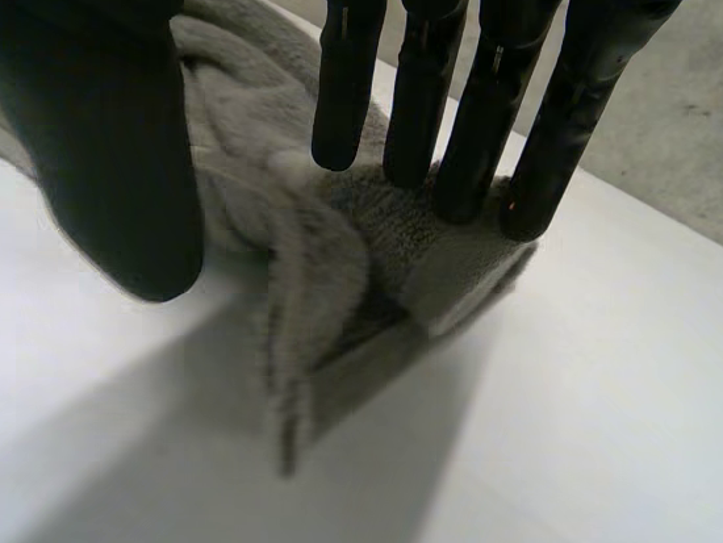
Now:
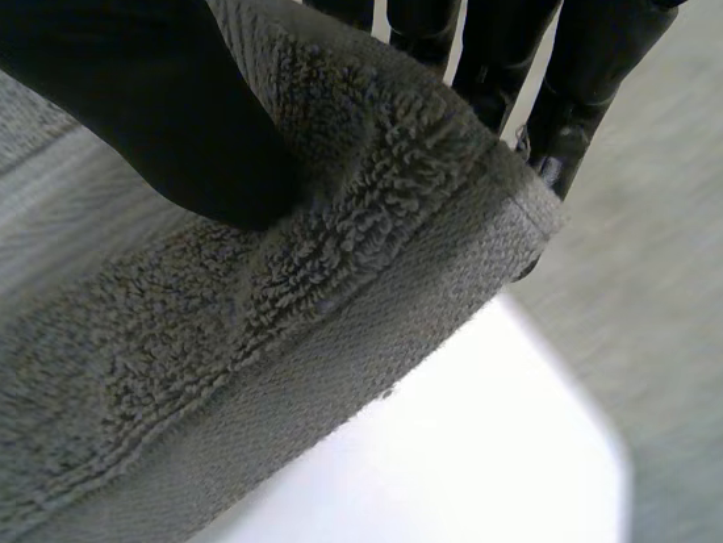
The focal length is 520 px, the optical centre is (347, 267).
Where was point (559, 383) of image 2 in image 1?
[720, 260]
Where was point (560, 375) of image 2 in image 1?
[716, 253]
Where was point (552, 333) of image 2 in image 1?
[691, 214]
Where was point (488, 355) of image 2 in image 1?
[645, 250]
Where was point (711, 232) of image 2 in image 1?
out of view
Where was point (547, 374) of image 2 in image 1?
[704, 254]
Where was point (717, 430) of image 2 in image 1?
out of view
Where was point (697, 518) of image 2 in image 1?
out of view
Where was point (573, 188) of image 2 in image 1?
[663, 63]
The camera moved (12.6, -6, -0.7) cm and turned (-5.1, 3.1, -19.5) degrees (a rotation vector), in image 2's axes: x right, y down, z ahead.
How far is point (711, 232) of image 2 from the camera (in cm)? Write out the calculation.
In image 1: out of view, so can't triangulate
Estimated depth: about 50.7 cm
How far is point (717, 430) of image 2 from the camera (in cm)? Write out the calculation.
In image 1: out of view, so can't triangulate
Estimated depth: about 55.4 cm
